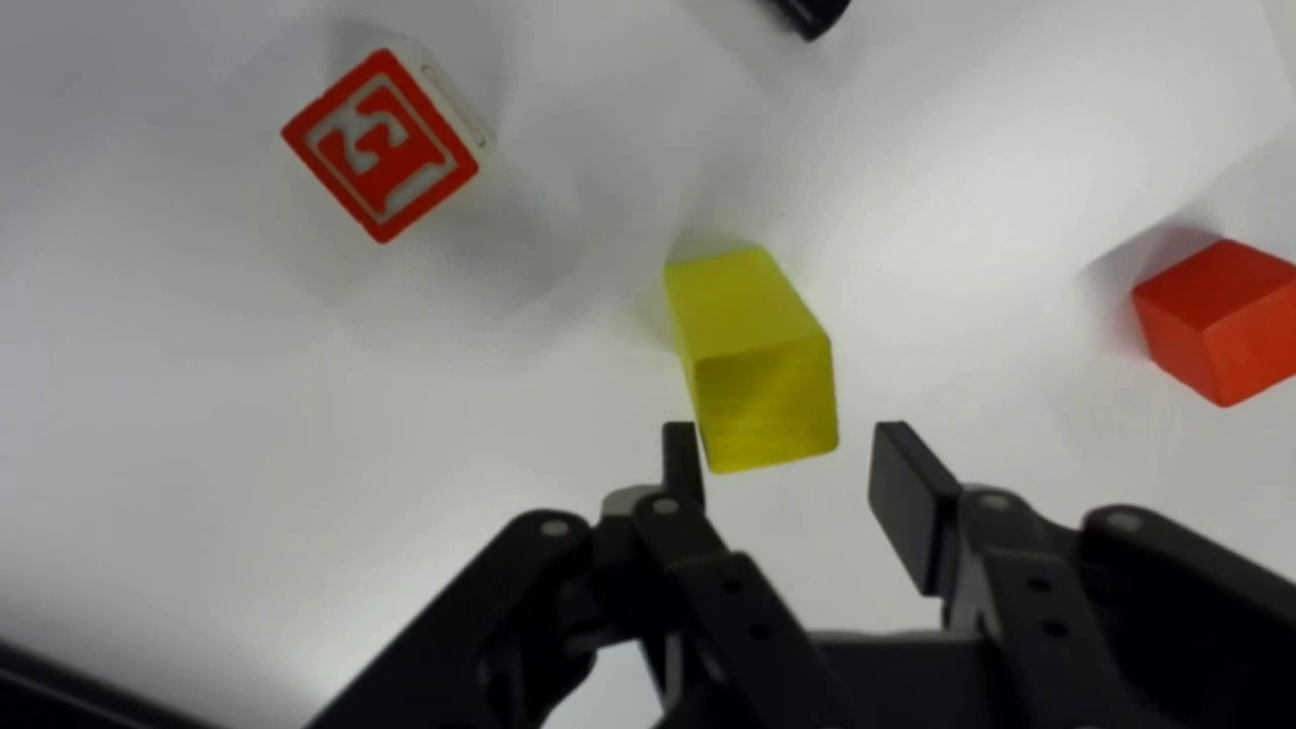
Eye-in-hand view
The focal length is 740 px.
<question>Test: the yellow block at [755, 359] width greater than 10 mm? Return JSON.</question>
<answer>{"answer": true}</answer>
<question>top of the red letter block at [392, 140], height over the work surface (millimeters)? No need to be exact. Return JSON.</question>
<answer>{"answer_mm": 33}</answer>
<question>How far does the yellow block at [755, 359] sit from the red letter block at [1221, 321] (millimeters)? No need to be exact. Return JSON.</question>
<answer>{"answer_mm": 127}</answer>
